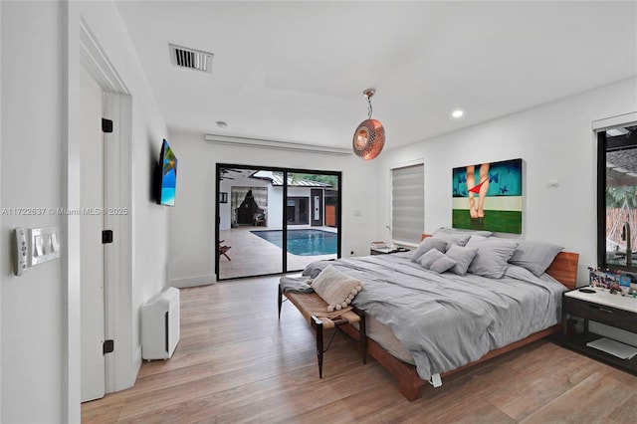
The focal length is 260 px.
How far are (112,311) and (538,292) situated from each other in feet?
12.0

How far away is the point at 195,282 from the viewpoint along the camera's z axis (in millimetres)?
4387

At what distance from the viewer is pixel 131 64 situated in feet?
6.56

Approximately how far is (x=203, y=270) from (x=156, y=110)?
2663 mm

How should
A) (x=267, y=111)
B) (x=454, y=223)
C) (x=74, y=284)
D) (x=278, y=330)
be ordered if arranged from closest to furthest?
(x=74, y=284), (x=278, y=330), (x=267, y=111), (x=454, y=223)

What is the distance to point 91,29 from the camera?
4.12 feet

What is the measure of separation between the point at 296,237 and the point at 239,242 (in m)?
2.48

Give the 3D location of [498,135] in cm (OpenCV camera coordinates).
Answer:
(247, -105, 351)

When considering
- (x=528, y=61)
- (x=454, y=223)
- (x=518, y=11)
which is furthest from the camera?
(x=454, y=223)

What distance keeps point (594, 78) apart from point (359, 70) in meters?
2.26

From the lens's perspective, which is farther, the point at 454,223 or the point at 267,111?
the point at 454,223

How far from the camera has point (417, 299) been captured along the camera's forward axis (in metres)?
2.12

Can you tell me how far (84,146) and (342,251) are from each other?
4621 mm

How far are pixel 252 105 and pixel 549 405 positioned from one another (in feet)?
12.5

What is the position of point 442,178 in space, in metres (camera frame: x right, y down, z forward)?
(2.08, -0.56, 4.29)

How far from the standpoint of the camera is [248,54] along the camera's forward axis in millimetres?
2123

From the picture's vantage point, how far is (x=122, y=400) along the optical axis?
5.88 feet

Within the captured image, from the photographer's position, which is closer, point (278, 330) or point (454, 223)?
point (278, 330)

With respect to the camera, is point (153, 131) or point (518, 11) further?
point (153, 131)

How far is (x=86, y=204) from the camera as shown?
1.77 meters

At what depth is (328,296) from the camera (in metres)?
2.48

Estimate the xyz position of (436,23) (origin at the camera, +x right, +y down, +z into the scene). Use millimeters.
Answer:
(809, -1293, 1751)

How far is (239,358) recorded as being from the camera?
2295 millimetres
